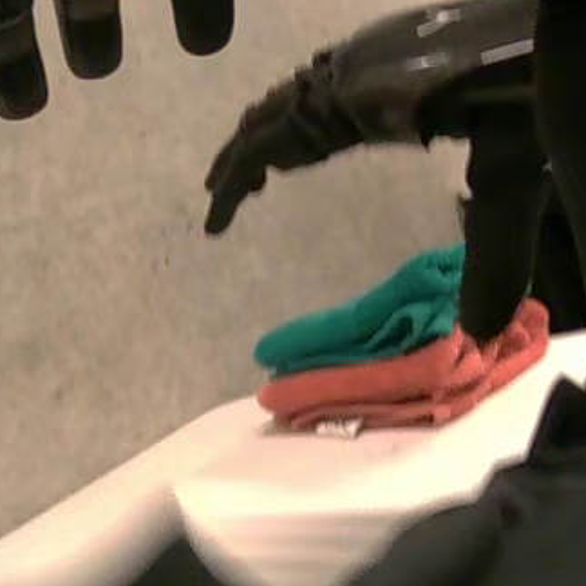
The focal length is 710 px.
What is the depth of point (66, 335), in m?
0.819
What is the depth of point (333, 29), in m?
1.431
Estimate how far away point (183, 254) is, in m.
0.986
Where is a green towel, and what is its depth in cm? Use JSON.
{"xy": [409, 311], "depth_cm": 54.5}
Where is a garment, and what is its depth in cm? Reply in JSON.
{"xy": [425, 387], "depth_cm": 54.3}
